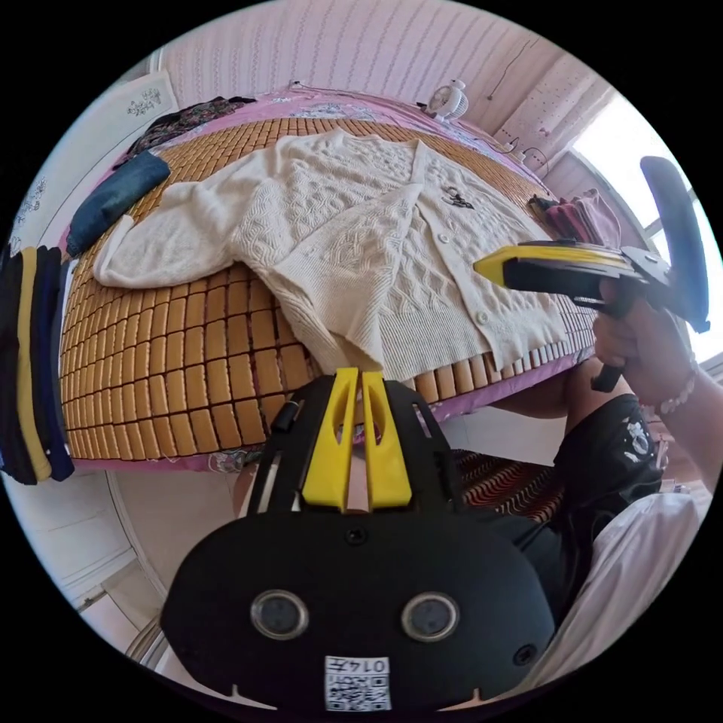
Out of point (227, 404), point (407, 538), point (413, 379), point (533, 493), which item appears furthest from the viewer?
point (533, 493)

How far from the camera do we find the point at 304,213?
248 millimetres

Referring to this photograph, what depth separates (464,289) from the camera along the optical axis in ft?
0.869

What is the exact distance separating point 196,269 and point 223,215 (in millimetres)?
104

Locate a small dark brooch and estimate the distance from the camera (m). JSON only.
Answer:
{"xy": [456, 197], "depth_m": 0.352}

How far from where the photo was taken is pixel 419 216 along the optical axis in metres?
0.290

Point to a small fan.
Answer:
(448, 98)

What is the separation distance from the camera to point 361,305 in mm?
232

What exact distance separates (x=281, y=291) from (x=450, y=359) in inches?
8.19

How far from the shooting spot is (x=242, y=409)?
0.190 metres

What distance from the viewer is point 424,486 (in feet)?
0.205

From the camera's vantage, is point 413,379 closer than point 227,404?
No

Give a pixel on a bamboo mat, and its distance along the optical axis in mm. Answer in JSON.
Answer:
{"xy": [173, 361], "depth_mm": 182}

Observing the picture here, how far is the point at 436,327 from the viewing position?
9.72 inches

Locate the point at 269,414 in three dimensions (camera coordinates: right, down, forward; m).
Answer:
(-0.092, 0.044, 0.195)

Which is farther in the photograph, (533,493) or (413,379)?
(533,493)

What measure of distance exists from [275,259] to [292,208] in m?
0.109

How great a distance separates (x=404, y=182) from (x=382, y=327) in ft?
1.161

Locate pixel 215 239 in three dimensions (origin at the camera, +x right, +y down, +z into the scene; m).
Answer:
(-0.198, -0.173, 0.211)

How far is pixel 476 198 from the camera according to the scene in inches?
14.93

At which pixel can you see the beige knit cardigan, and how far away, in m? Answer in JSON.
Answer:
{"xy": [392, 248], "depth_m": 0.261}
